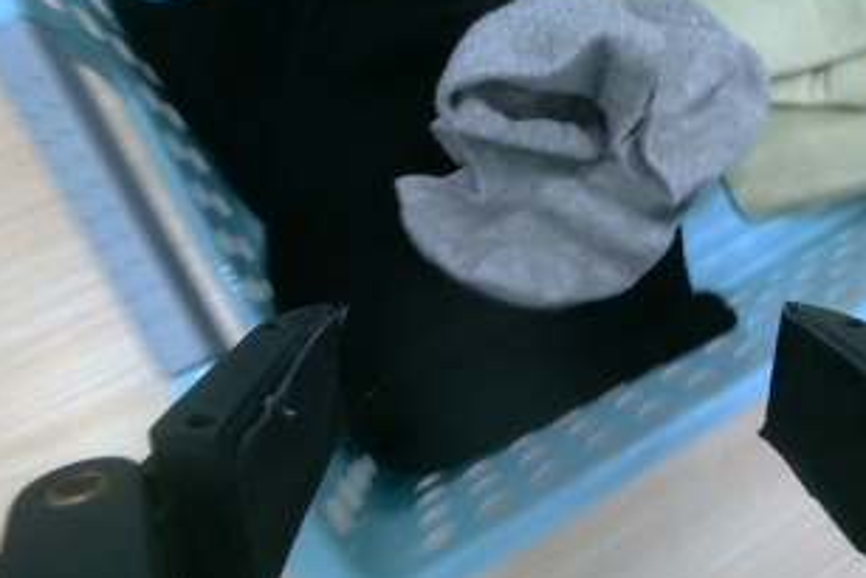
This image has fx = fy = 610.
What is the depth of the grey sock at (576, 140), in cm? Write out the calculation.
Actual size ~ 8.6 cm
Opposite edges: (459, 45), (678, 224)
Size in pixels = sqrt((678 - 459)**2 + (224 - 45)**2) = 283 px
Depth = focal length * actual size / size in pixels = 610 * 8.6 / 283 = 18.5 cm
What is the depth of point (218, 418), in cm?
6.6
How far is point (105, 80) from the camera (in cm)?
15.0
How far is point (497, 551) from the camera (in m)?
0.13
